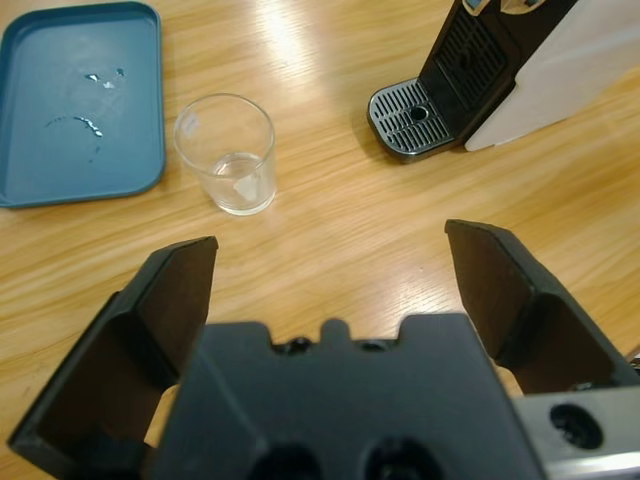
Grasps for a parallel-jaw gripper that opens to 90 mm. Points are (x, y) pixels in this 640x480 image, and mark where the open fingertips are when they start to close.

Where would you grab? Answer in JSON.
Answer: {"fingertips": [[173, 160], [281, 134]]}

